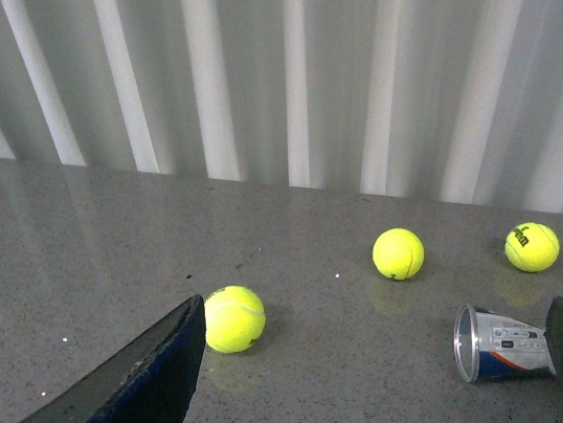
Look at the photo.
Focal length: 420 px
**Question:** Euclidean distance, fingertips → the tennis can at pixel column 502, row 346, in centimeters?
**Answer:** 32.0

